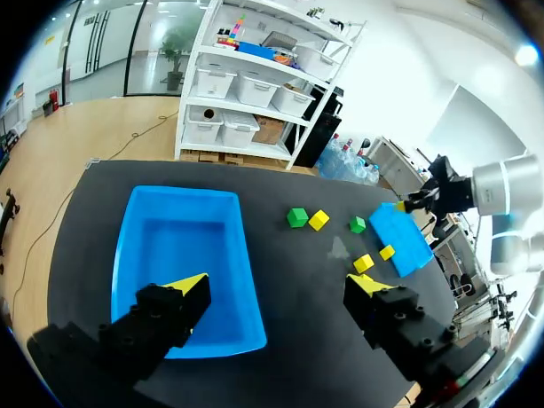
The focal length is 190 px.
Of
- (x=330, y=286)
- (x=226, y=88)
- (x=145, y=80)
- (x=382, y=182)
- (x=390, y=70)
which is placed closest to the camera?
(x=330, y=286)

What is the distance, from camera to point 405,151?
2.278 m

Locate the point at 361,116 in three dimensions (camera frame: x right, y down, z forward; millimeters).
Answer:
(1203, -1195, 2125)

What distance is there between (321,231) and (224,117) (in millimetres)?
1363

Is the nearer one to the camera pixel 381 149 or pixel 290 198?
pixel 290 198

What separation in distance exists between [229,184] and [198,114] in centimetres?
115.8

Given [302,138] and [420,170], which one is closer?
[302,138]

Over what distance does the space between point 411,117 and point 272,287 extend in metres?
3.368

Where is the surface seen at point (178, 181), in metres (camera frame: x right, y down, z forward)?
(-0.196, -0.048, 0.358)

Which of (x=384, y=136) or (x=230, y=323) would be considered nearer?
(x=230, y=323)

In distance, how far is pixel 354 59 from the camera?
1547 mm

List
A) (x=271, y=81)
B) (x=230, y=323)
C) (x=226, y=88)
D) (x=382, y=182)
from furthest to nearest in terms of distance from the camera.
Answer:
(x=382, y=182)
(x=271, y=81)
(x=226, y=88)
(x=230, y=323)

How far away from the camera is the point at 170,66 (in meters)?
1.818

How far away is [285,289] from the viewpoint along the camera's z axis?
0.949ft

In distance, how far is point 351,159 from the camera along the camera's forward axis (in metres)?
1.813

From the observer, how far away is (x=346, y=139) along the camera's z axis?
7.734 ft

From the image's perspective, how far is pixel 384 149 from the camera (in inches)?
103.17

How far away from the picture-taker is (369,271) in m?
0.385

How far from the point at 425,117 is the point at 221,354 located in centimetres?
385.1

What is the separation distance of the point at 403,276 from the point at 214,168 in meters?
0.580

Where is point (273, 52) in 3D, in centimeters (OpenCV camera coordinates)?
(0.4, -112.2, 104.9)

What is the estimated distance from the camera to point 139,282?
19.9cm

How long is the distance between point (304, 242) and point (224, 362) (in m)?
0.273
